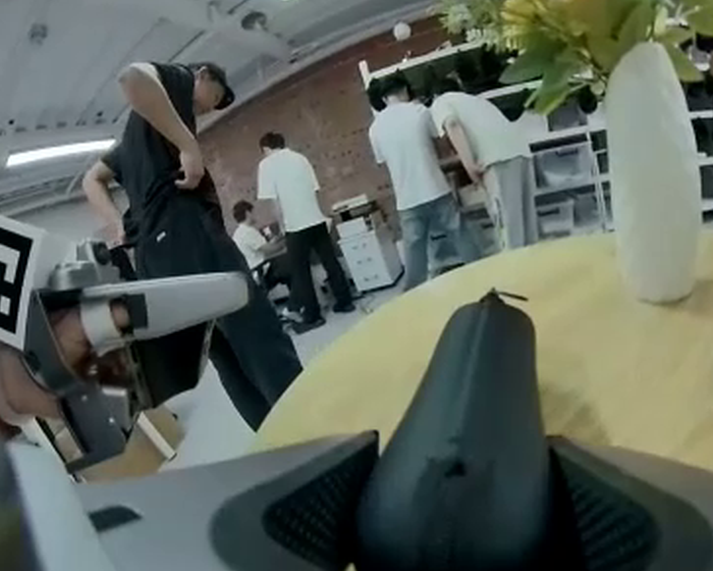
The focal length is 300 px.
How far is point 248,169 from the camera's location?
12.449ft

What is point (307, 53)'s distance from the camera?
292.0 centimetres

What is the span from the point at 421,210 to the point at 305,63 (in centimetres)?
238.4

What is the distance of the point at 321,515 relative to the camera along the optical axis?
3.45 inches

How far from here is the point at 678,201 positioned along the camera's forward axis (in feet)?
0.406

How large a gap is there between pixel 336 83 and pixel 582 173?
2689mm

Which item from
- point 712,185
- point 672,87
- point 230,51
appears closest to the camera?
point 672,87

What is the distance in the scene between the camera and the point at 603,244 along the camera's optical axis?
0.295 meters

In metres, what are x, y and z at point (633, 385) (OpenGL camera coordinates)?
(0.161, -0.064, -0.120)

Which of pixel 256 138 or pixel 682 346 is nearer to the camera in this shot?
pixel 682 346

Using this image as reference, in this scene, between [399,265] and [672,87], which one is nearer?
[672,87]

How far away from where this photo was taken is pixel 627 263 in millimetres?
176

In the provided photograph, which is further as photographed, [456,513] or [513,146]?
[513,146]

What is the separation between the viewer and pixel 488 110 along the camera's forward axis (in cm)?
147.8

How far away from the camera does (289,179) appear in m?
2.669

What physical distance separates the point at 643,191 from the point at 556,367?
0.150 meters

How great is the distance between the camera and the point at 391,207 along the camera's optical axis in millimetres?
3283

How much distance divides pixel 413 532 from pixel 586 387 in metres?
0.144

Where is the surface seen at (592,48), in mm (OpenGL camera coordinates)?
(155, 183, -135)

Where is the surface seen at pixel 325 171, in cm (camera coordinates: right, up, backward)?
(-40.3, 129.8, -343.2)

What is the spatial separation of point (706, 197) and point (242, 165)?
5.391 metres

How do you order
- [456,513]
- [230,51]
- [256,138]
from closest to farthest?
[456,513]
[230,51]
[256,138]

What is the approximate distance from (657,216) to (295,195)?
2.768 m
